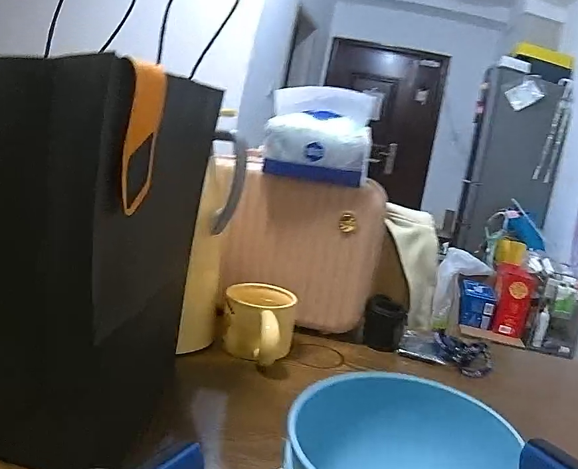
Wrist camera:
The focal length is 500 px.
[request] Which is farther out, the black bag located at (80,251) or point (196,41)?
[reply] point (196,41)
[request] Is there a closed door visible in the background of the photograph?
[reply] Yes, a closed door is visible in the background.
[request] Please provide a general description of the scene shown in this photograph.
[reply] The photograph shows a brown tabletop in an indoor room, with a large black bag-like object, a yellow mug, a pink ribbed case and a light blue round container on or near it. A pack of tissues rests on top of the pink case. A dark door, a tall grey cabinet-like object and an assortment of household items are visible in the background.
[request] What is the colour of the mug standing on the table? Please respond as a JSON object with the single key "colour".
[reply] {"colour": "yellow"}
